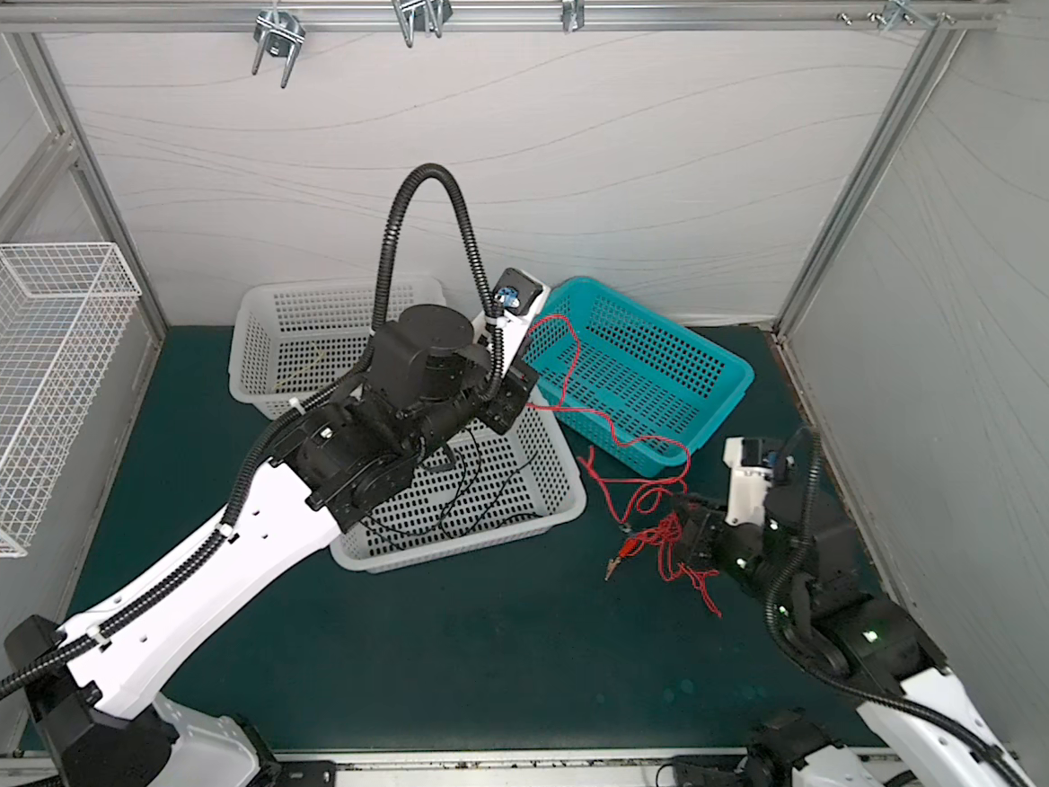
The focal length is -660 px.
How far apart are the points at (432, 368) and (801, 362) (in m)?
1.05
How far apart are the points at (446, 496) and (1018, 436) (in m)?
0.72
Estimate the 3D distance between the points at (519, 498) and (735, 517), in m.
0.39
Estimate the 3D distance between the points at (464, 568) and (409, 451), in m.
0.49
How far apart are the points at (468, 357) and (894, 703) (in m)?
0.40
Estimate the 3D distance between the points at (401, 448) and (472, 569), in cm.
50.3
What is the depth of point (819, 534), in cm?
53.6
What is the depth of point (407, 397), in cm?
47.1
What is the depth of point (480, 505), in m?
1.00
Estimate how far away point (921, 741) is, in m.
0.48
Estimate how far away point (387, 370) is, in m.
0.47
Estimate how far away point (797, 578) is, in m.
0.56
